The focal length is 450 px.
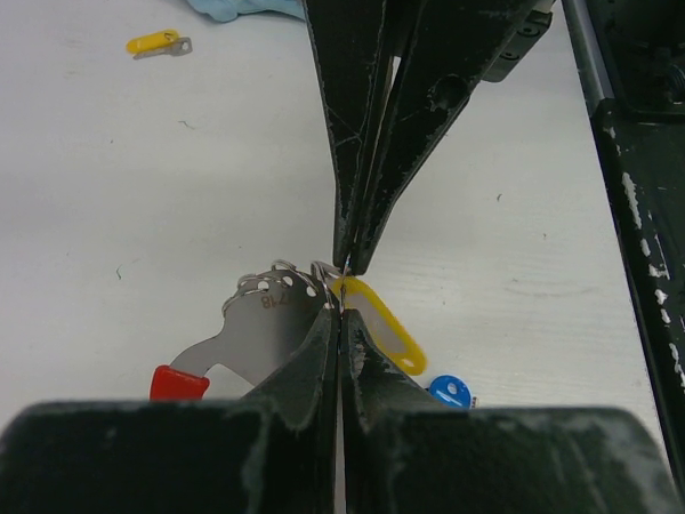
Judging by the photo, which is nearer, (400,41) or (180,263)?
(400,41)

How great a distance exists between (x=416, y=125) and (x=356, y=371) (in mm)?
62

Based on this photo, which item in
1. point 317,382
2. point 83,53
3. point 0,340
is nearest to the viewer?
point 317,382

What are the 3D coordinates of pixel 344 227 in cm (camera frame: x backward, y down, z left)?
(-14.4, -0.9, -0.1)

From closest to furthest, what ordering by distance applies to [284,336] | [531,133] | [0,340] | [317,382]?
[317,382] < [284,336] < [0,340] < [531,133]

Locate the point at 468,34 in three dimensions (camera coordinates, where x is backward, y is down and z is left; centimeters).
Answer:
(-8.8, -4.4, -2.5)

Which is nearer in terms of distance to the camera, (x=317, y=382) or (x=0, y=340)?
(x=317, y=382)

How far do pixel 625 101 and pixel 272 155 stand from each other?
26.5 centimetres

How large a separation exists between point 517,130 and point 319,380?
0.984ft

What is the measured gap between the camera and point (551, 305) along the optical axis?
25.0 centimetres

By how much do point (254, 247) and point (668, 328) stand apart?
0.242m

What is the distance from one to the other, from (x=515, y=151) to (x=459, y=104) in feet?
0.771

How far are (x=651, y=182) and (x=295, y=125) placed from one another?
0.253 m

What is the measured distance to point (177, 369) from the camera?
0.160 metres

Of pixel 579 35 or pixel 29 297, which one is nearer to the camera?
pixel 29 297

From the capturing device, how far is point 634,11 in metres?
0.347

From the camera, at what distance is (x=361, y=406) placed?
0.238 feet

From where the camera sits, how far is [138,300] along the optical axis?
265mm

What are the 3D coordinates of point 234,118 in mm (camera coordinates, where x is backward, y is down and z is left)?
(-351, -109, 85)

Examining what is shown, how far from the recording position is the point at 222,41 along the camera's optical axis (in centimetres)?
41.0

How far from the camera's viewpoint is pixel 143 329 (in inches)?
10.04

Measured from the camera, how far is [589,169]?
304 mm

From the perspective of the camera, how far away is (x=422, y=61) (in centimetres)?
9.7
